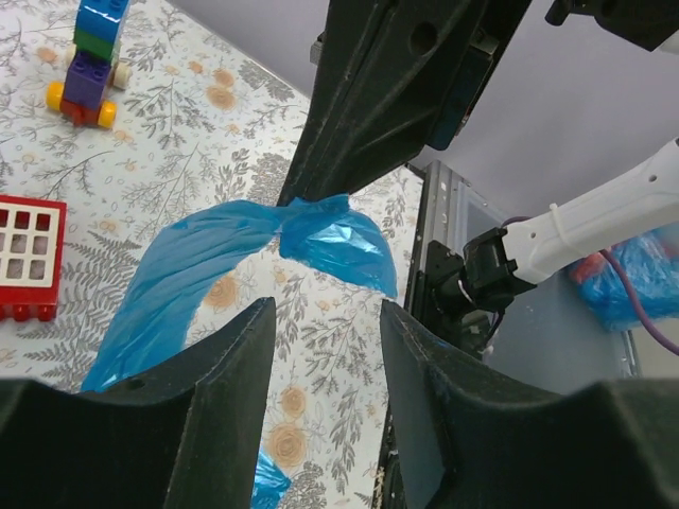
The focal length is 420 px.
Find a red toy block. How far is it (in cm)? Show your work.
Position in the image: (32, 223)
Endpoints: (33, 199), (33, 317)
Size in pixels = 317 − 199 = 118 px
Real size ≈ 10.0 cm
Depth = focal length × real size ÷ size in pixels = 420 × 10.0 ÷ 118 = 35.6 cm
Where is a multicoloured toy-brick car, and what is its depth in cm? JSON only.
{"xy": [96, 68], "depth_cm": 39.7}
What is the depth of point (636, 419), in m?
0.032
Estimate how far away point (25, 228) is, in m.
0.339
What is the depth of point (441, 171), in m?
0.776
